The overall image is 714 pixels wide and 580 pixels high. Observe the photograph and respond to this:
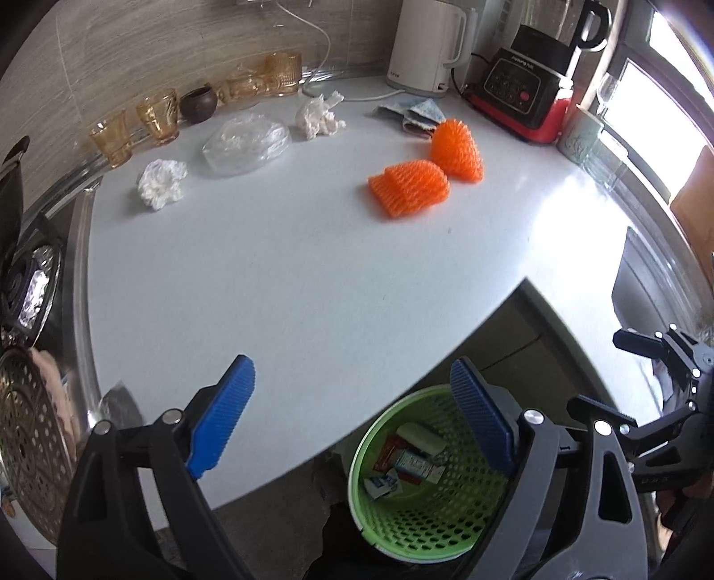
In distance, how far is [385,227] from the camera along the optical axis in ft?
0.88

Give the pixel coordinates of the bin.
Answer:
(429, 531)

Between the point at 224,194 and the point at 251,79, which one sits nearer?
the point at 224,194

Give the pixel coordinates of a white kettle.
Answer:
(424, 45)

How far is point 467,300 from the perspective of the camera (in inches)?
9.17

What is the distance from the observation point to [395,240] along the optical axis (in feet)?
0.85

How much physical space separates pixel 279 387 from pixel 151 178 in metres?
0.29

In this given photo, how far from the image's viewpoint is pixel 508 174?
354 millimetres

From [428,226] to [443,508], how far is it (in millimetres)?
492

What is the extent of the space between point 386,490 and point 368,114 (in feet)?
2.33

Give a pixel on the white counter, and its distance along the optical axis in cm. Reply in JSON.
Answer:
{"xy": [313, 268], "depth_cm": 23.7}

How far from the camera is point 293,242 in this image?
250 mm

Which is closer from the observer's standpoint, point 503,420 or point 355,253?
point 503,420

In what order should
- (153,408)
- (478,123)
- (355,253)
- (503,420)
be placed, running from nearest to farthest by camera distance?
(503,420) → (153,408) → (355,253) → (478,123)

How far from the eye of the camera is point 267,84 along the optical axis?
1.324 ft

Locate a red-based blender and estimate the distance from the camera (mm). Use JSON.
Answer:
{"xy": [531, 89], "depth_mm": 352}

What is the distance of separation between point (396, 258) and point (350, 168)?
0.14 metres

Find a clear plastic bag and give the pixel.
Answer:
(246, 142)

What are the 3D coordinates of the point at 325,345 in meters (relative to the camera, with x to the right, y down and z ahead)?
(-0.020, 0.041, 0.204)

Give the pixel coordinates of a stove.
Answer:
(31,286)

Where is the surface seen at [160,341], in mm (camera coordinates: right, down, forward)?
(-163, 44, 190)

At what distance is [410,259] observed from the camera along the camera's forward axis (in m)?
0.25

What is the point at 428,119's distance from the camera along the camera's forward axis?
36.6cm
